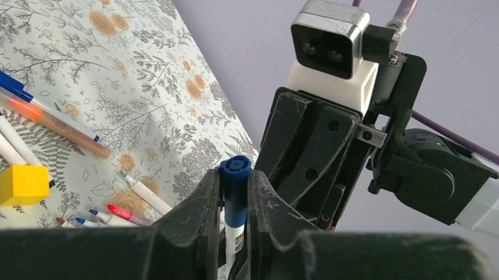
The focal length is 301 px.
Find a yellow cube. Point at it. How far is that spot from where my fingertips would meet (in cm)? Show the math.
Where the fingertips would meet: at (237, 177), depth: about 14.9 cm
Yellow cube: at (24, 184), depth: about 22.4 cm
Forward = object depth - fingertip depth = 22.4 - 14.9 = 7.5 cm
Right of the fingertips: about -16.2 cm
Down from the fingertips: about 1.5 cm
Total distance = sqrt(forward^2 + right^2 + down^2) = sqrt(7.5^2 + (-16.2)^2 + 1.5^2) = 17.9 cm
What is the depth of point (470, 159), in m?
0.24
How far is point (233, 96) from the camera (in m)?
0.67
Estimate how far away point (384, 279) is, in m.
0.03
